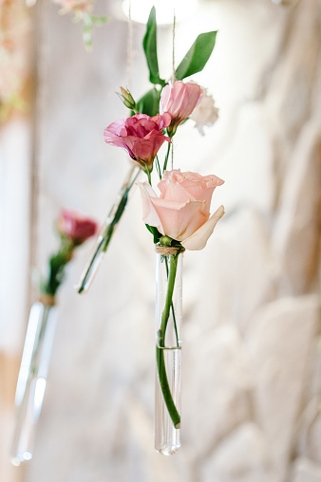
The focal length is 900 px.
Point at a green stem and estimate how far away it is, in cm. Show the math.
Pixel: (161, 344)
Endpoints: (171, 255), (175, 426)
Span in pixels = sqrt((175 - 171)^2 + (426 - 255)^2) = 171 px
Actual span: about 13.8 cm
Depth = focal length * actual span / span in pixels = 900 * 13.8 / 171 = 72.6 cm
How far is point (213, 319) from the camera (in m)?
1.16
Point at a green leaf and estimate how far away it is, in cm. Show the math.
Pixel: (152, 49)
Endpoints: (152, 7), (155, 83)
Span in pixels = sqrt((155 - 152)^2 + (83 - 7)^2) = 76 px
Actual span: about 6.7 cm
Depth = focal length * actual span / span in pixels = 900 * 6.7 / 76 = 79.3 cm
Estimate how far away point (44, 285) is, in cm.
118.5
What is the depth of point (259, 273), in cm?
109.2
